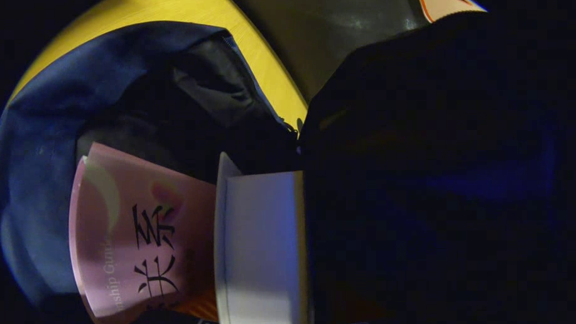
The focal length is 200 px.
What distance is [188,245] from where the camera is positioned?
0.090 m

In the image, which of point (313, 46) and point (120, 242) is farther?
point (313, 46)

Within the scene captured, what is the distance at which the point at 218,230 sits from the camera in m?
0.069

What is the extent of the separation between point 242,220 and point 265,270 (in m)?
0.023

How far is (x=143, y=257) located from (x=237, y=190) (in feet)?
0.180

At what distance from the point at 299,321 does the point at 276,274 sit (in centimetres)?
2.4

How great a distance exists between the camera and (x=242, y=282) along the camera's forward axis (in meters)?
0.060

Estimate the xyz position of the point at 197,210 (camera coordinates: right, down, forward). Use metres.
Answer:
(-0.052, 0.030, 0.104)

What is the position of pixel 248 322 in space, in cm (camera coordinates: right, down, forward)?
(-1.5, 6.8, 5.2)

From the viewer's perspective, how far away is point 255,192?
0.254 feet

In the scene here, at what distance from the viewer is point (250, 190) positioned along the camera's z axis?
0.256ft

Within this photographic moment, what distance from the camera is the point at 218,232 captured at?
0.069 metres

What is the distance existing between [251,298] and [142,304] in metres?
0.053

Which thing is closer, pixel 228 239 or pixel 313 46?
pixel 228 239

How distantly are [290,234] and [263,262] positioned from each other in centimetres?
1.6

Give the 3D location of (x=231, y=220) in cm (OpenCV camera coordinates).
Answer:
(-2.2, 2.5, 7.3)

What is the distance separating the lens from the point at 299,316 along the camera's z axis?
5.3cm

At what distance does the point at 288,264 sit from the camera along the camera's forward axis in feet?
0.206

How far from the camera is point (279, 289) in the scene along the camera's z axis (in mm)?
59

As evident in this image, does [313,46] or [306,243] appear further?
[313,46]

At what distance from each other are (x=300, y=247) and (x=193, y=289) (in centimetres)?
7.6
